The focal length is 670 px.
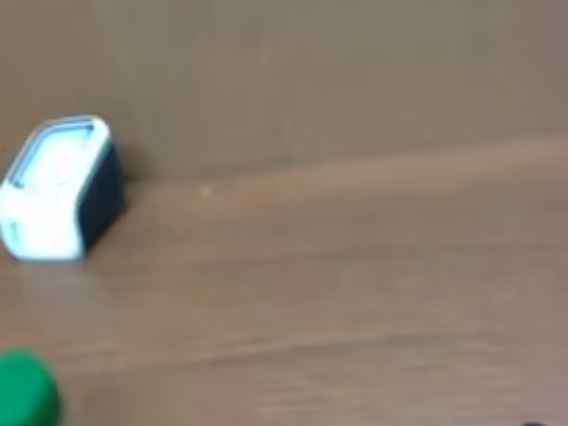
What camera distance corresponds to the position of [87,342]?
0.477 metres

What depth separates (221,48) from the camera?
620mm

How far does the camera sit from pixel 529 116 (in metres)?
0.604

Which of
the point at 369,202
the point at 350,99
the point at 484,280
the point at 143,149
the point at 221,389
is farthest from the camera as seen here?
the point at 143,149

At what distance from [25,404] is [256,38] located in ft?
1.336

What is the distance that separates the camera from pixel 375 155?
0.649 meters

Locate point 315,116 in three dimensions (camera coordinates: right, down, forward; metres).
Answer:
(0.027, -0.091, 0.639)

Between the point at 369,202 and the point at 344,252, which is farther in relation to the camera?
the point at 369,202

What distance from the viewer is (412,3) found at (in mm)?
571

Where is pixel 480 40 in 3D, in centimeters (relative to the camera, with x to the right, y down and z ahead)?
(15.8, -14.2, 57.8)

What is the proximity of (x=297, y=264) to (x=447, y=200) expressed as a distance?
133 mm

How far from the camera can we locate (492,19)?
56.8 cm

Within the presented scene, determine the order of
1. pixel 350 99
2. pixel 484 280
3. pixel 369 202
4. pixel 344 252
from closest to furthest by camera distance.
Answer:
1. pixel 484 280
2. pixel 344 252
3. pixel 369 202
4. pixel 350 99

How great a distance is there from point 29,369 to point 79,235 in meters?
0.261

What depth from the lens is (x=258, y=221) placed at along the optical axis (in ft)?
1.904

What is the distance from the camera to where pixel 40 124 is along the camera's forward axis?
0.707 meters

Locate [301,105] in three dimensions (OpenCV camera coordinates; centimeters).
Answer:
(1.4, -10.0, 63.6)

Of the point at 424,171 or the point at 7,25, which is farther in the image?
the point at 7,25

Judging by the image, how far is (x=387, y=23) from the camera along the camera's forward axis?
58.4 cm

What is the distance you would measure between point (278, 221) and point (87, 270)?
0.172 metres

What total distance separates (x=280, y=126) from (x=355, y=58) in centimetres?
9.6

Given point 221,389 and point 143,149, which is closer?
point 221,389

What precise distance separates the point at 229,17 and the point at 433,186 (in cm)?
23.2
